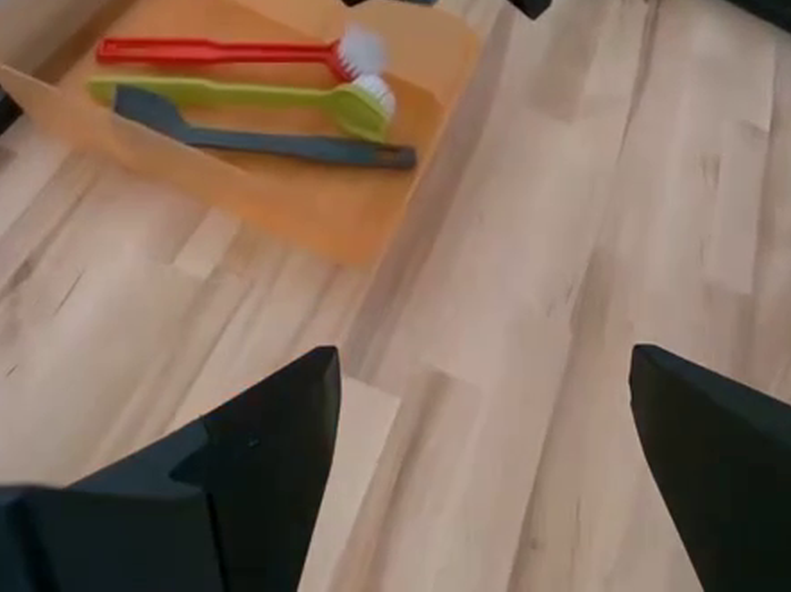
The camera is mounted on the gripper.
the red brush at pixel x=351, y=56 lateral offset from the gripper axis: Left 3 inches
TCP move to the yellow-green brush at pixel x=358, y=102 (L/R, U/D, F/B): Left 3 inches; up 1 inch; forward 12 inches
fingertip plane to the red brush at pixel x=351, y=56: 13 inches
